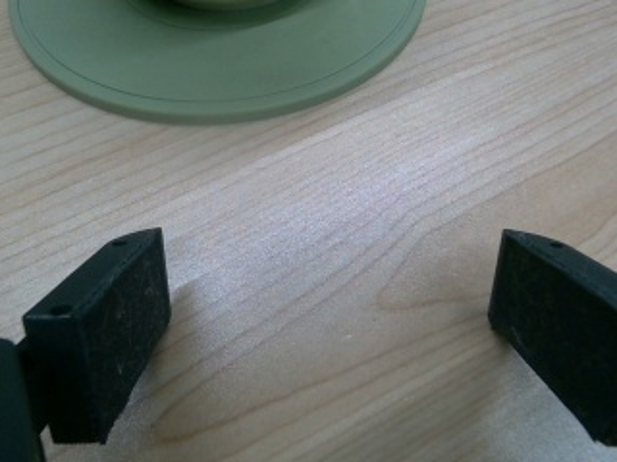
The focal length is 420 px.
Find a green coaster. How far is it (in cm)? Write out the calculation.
Location: (216, 58)
Edge pixels: (31, 62), (388, 62)
Size in the image = 388 - 31 = 357 px
Real size ≈ 12.0 cm
Distance = focal length × real size / size in the image = 420 × 12.0 / 357 = 14.1 cm
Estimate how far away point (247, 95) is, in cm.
13.2
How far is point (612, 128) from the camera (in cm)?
13.0
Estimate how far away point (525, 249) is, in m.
0.079
